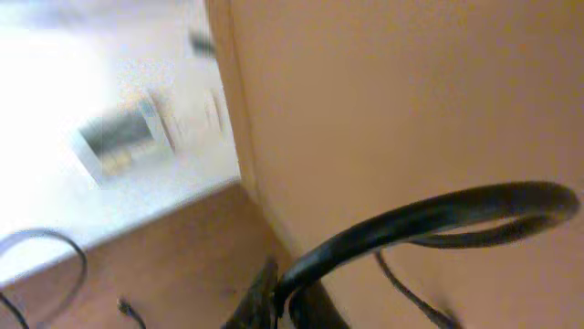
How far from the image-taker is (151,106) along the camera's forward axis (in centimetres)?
43.7

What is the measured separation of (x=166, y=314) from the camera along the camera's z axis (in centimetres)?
46.2

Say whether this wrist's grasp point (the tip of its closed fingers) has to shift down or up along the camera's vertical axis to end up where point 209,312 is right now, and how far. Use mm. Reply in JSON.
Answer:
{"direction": "down", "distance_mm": 200}

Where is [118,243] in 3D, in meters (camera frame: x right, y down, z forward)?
(-0.313, 0.146, 0.538)

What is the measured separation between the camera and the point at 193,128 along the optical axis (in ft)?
1.67

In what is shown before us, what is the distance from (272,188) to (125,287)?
0.29 m

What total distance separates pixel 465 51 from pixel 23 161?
0.51 metres

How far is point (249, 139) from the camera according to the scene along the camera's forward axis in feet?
1.86

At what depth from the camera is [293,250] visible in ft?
1.76

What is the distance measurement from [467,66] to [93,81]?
41.4cm

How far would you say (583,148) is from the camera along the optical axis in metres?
0.12

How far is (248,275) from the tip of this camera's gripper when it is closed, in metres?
0.45

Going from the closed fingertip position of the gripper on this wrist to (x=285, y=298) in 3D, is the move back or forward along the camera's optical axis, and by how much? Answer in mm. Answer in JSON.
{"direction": "back", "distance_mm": 23}

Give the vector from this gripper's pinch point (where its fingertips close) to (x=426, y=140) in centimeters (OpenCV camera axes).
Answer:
(9.0, -5.0, 9.9)

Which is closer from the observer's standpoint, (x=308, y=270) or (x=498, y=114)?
(x=308, y=270)

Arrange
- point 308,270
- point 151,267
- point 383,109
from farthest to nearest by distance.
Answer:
point 151,267
point 383,109
point 308,270

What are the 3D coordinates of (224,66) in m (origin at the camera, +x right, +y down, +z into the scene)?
(-0.103, -0.154, 0.467)

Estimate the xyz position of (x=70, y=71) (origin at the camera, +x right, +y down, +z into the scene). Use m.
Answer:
(-0.265, -0.111, 0.355)

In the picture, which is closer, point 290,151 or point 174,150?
point 290,151

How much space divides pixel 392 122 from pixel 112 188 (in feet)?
1.57

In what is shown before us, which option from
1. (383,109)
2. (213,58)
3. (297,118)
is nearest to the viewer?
(383,109)

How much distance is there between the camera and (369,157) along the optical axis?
256 millimetres

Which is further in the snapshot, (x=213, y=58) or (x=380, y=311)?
(x=213, y=58)

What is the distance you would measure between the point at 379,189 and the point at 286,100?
0.16 m

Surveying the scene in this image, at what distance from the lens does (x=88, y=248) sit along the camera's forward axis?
530mm

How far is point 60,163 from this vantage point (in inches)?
16.62
